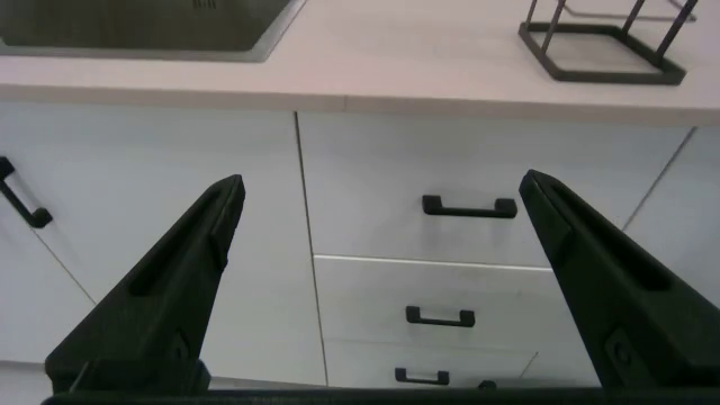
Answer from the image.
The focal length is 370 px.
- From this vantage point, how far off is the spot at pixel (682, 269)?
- 47 centimeters
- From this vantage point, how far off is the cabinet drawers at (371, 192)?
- 41 centimeters
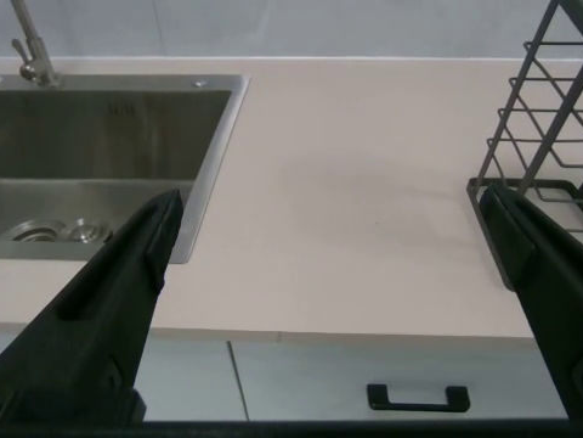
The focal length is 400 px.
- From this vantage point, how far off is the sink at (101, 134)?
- 69 centimeters
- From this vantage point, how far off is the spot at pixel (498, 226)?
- 12 centimeters
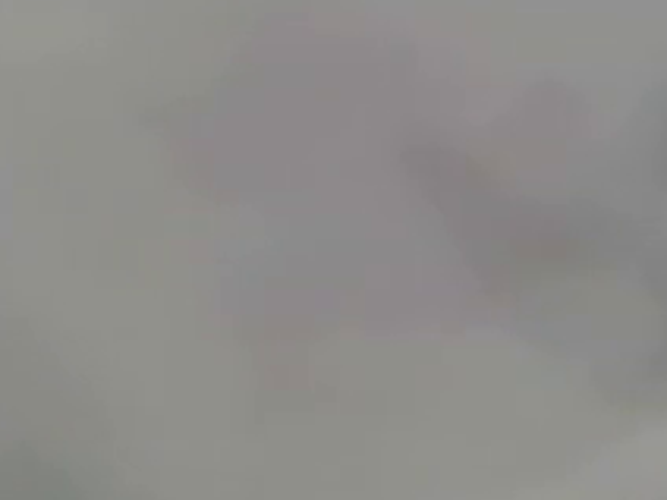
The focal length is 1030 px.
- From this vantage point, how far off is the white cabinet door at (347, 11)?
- 23 centimeters
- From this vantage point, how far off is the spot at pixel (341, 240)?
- 28 centimeters
